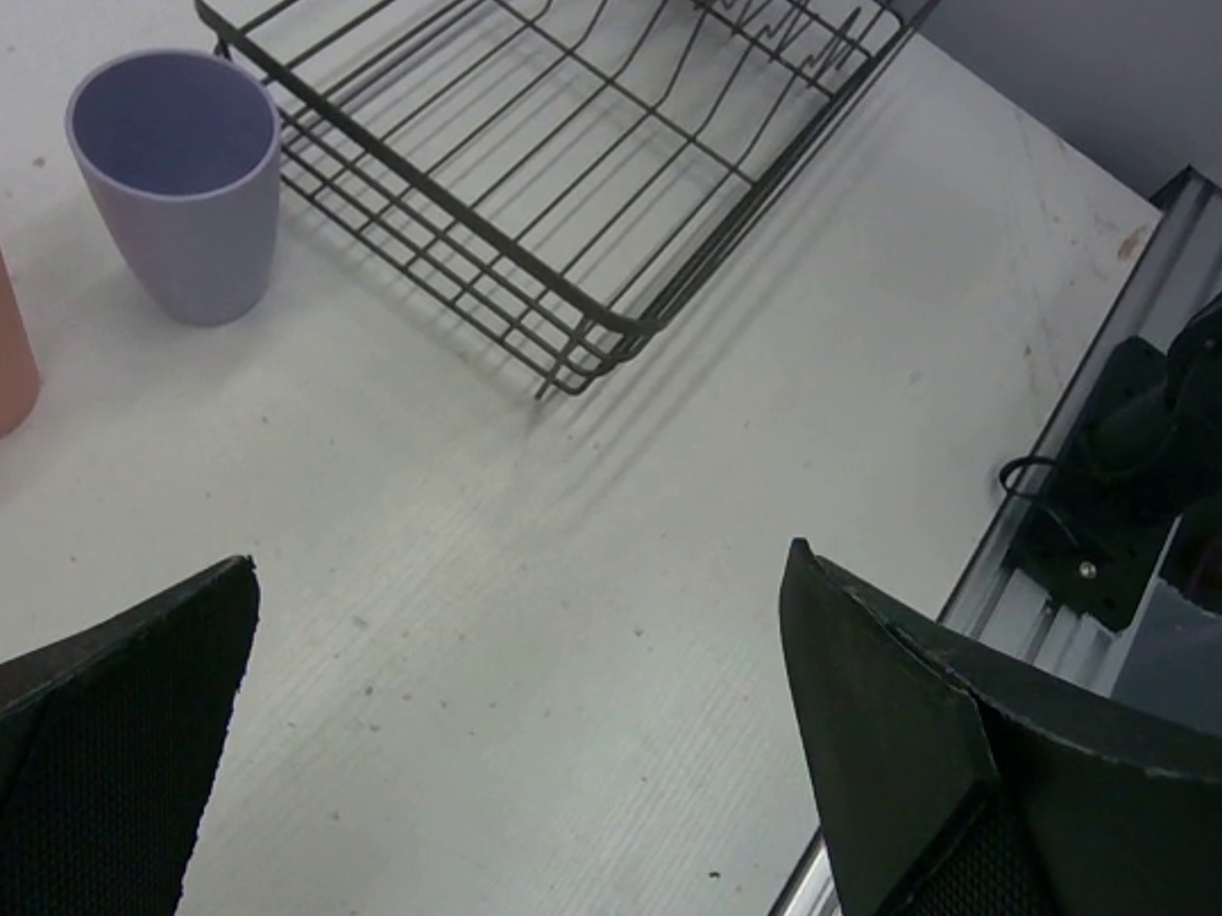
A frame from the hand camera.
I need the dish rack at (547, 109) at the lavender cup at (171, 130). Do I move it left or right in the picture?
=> Left.
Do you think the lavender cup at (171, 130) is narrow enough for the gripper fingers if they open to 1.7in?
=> No.
